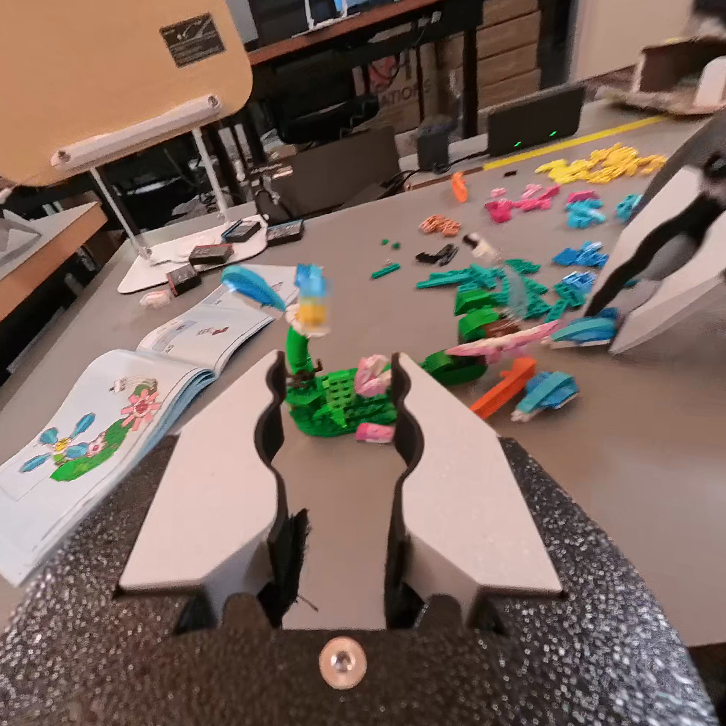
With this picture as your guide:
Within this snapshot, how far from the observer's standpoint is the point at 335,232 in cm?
54.0

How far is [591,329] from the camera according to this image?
276mm

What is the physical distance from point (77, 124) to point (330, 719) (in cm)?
61.3

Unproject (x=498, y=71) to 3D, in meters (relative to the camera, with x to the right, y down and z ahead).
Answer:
(1.109, -2.428, 3.574)

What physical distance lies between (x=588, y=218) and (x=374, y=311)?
23.3cm

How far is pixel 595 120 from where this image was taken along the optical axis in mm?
653

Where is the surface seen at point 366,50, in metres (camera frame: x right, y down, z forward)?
(-0.001, -1.167, 1.571)

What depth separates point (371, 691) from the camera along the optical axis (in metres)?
0.04

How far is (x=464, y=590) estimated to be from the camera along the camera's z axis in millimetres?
62

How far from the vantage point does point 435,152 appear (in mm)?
632

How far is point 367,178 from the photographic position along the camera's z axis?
0.68 meters

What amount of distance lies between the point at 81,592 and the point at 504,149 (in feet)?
2.34

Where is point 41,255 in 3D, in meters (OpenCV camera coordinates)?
(-0.450, -0.147, 0.522)

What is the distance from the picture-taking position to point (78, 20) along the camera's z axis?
439 mm

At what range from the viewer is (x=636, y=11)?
350.4 centimetres
